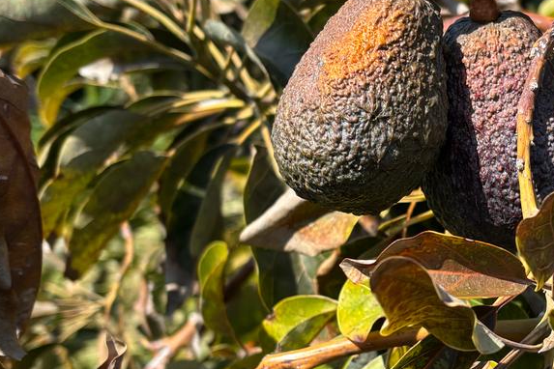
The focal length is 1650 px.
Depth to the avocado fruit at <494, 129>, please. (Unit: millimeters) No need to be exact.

Roughly 737mm

